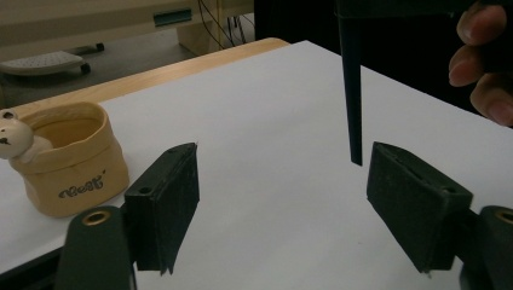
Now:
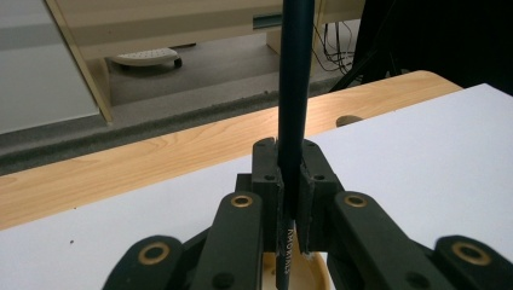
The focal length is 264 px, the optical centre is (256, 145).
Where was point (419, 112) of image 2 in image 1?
[251, 61]
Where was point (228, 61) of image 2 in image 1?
[139, 62]
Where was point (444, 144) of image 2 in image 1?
[262, 77]
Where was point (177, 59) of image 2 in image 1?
[83, 65]
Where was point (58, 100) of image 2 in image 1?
out of view
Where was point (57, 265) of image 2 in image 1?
out of view
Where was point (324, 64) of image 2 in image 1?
hidden
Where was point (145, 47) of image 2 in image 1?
[39, 51]
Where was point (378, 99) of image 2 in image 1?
[229, 59]
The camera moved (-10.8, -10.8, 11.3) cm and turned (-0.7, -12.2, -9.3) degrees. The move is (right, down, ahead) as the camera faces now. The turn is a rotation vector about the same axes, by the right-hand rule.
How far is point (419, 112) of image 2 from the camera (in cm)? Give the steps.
Match in image 1: (251, 61)
Lens distortion: small
Without the rotation = (251, 61) rotated by (0.7, 12.2, 9.3) degrees = (322, 60)
Disparity in x = 322 - 419 = -97 px
Pixels from centre = 322 - 256 = 66 px
Depth = (focal length * move right - pixels from centre * move ahead) / disparity = (264 * (-10.8) - 66 * 11.3) / (-97) = (-2851.2 - 745.8) / (-97) = -3597 / (-97) = 37.1 cm
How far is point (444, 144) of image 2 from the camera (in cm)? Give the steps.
Match in image 1: (262, 77)
Lens distortion: small
Without the rotation = (262, 77) rotated by (0.7, 12.2, 9.3) degrees = (331, 78)
Disparity in x = 331 - 444 = -113 px
Pixels from centre = 331 - 256 = 75 px
Depth = (focal length * move right - pixels from centre * move ahead) / disparity = (264 * (-10.8) - 75 * 11.3) / (-113) = (-2851.2 - 847.5) / (-113) = -3698.7 / (-113) = 32.7 cm
